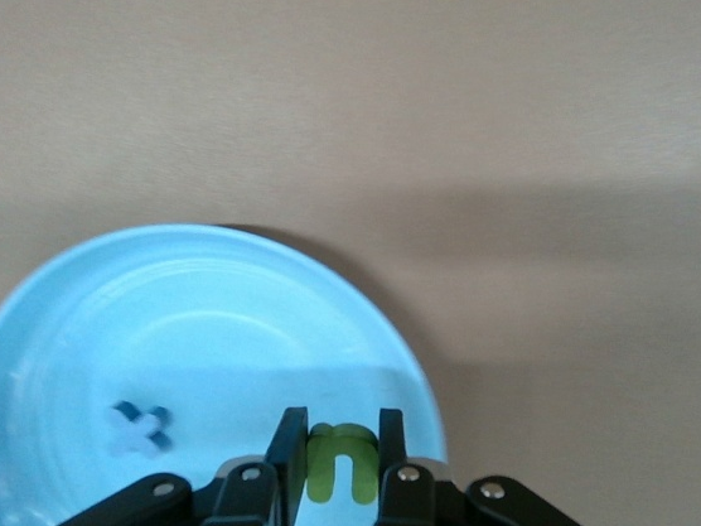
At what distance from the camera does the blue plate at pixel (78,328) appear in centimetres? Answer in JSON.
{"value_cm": 21.5}

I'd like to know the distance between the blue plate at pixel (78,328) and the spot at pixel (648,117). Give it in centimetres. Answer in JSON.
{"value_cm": 25.1}

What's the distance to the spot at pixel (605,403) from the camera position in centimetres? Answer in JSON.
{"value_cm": 20.5}

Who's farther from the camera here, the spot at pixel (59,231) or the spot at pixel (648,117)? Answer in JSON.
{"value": "spot at pixel (59,231)"}

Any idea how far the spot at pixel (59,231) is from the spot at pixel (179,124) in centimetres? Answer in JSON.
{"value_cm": 7.2}

